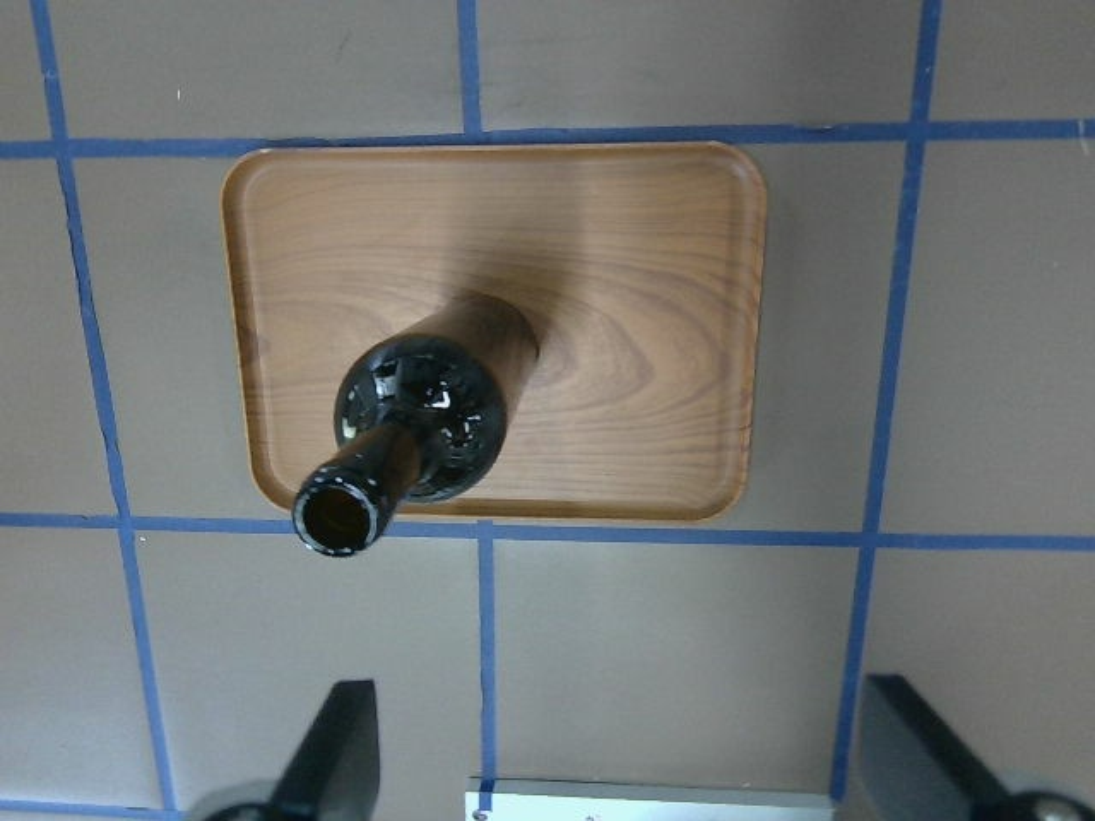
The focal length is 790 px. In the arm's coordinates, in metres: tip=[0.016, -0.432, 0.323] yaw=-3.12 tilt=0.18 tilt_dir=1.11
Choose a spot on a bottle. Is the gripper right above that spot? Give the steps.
Bottle: pixel (428, 402)
Spot straight below the gripper: (616, 365)
Error right in the image ≈ -0.074 m
Error up in the image ≈ 0.021 m (measured in the arm's xy plane; from this camera angle, the point appears below the landing spot)
Image right, in the arm's axes = (cos(yaw), sin(yaw)) = (cos(-3.12), sin(-3.12)) = (-1.000, -0.022)
Image up, in the arm's axes = (-sin(yaw), cos(yaw)) = (0.022, -1.000)
Move = error right × image right + error up × image up = -0.074 × (-1.000, -0.022) + 0.021 × (0.022, -1.000) = (0.074, -0.019) m
Goal = tip + move = (0.016, -0.432) + (0.074, -0.019) = (0.090, -0.451) m
Length of the move = √(0.074² + (-0.019)²) = 0.076 m
Lined up (within 0.02 m)? 0.076 ≥ 0.02, so no
